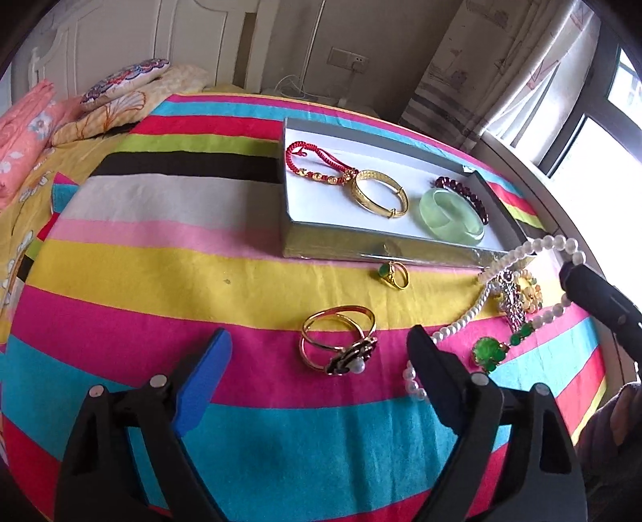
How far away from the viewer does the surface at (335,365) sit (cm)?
Depth: 10.8 cm.
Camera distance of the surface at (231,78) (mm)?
787 mm, roughly.
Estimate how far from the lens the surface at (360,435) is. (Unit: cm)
I'd say 10.5 cm.
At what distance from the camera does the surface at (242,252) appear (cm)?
15.4 cm.
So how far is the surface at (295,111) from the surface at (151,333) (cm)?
It comes to 36.4 cm.
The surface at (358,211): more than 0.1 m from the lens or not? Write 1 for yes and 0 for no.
1
